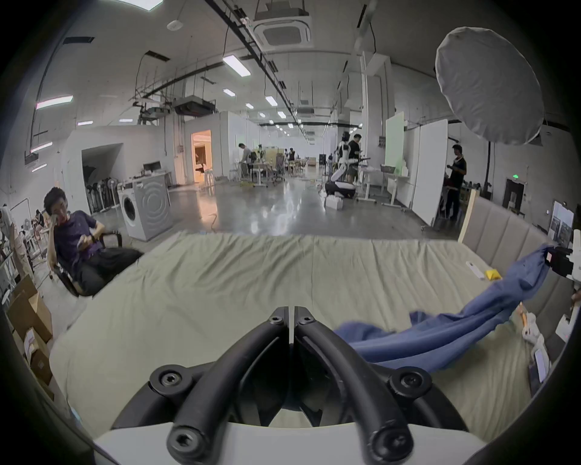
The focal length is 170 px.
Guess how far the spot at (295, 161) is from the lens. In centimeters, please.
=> 647 cm
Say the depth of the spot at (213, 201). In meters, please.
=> 3.85 m
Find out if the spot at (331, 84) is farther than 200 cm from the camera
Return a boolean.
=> true
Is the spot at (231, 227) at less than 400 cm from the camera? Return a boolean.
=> true
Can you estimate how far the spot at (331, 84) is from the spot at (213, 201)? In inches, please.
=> 256 in
